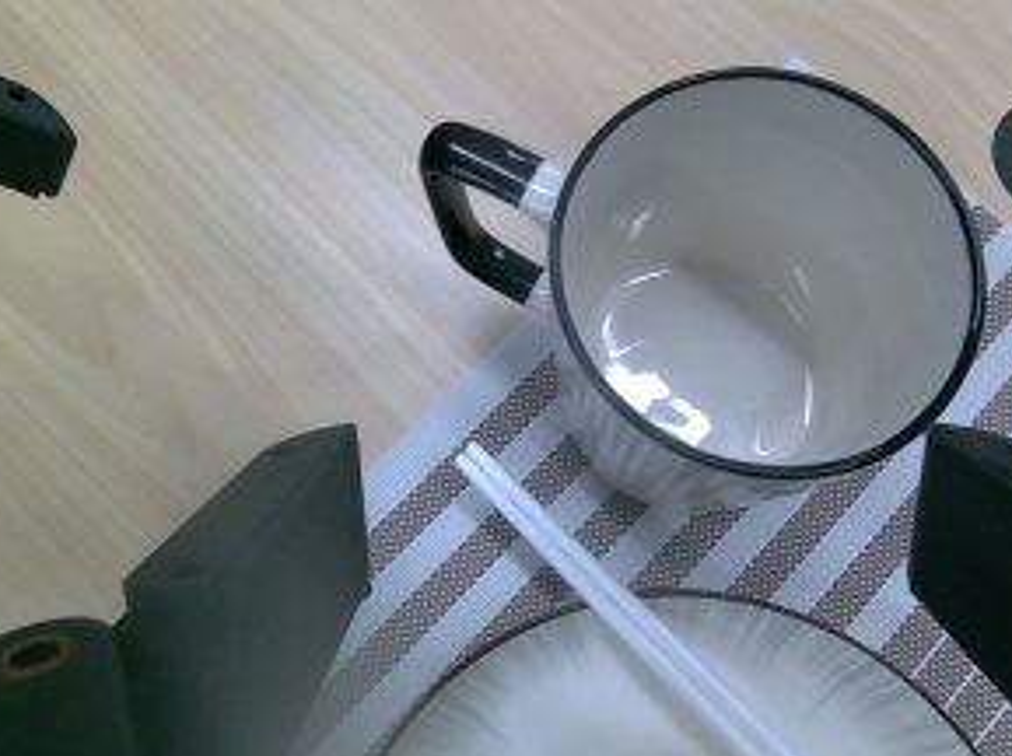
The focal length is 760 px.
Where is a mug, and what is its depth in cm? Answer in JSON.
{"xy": [758, 288], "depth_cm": 24.7}
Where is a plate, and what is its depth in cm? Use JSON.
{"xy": [544, 729], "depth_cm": 21.5}
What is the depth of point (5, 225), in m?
0.258
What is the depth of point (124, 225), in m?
0.258
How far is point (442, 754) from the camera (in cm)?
20.5
